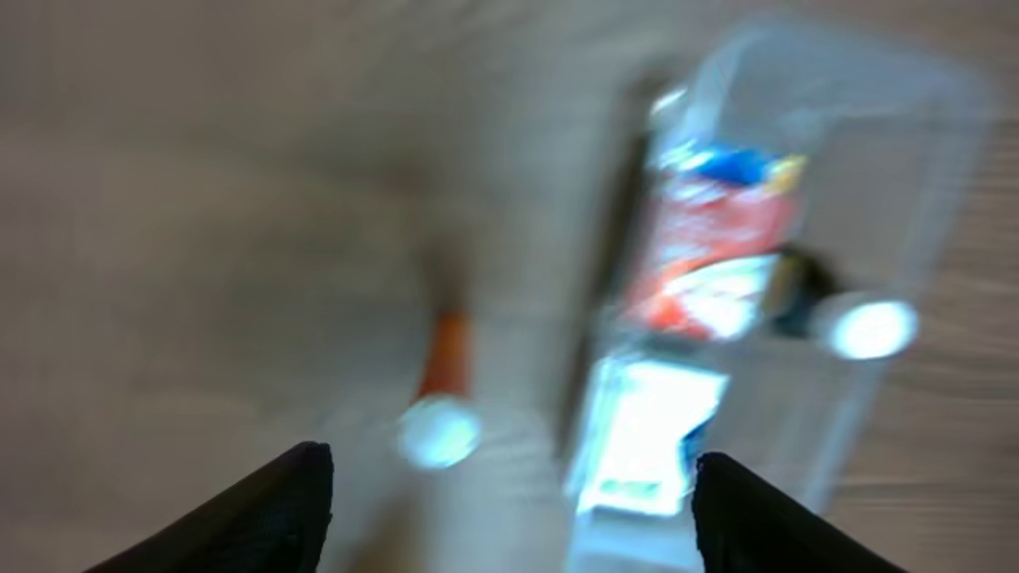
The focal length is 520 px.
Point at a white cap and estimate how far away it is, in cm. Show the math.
Position in the image: (440, 422)
Edges: (400, 432), (480, 432)
Size in pixels = 480 - 400 = 80 px
Physical size: about 3.4 cm
Depth = focal length * physical size / size in pixels = 520 * 3.4 / 80 = 22.1 cm
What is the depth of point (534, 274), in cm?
34.8
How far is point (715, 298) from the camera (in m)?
0.29
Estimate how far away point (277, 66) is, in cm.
30.6
